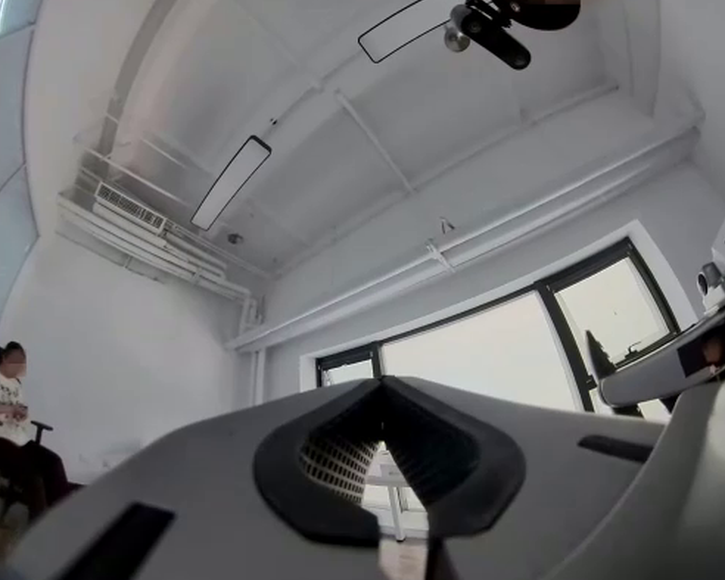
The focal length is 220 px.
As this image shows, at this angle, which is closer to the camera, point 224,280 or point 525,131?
point 525,131

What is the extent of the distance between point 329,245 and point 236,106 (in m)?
1.850

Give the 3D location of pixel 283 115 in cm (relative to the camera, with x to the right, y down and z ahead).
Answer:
(-74.2, -155.9, 162.8)

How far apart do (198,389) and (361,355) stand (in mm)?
2126

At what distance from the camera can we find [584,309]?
4.143 feet

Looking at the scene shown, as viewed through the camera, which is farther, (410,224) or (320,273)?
(320,273)

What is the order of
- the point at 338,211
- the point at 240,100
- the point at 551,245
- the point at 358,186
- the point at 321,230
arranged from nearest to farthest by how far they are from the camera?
the point at 551,245 < the point at 240,100 < the point at 358,186 < the point at 338,211 < the point at 321,230

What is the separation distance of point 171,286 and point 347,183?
2.677 meters

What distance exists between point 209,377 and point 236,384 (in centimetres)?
39.1

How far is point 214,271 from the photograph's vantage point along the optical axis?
2678 millimetres

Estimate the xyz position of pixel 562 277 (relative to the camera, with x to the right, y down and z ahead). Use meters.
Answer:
(1.597, -0.072, 1.405)

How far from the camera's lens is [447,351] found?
1.936 meters

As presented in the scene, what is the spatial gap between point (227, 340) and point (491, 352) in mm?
3278

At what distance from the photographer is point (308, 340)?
8.573 ft

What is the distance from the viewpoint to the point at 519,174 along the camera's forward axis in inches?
60.13

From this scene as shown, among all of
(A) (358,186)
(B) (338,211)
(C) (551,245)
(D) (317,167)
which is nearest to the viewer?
(C) (551,245)

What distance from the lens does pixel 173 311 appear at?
246.4cm

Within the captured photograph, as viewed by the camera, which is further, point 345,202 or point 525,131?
point 345,202

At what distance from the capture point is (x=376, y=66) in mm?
1278

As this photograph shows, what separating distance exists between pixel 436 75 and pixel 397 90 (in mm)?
370

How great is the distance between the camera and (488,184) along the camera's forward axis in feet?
5.553

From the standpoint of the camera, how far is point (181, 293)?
263.1cm

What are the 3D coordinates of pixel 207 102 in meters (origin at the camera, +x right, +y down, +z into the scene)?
(-1.448, -1.652, 1.398)
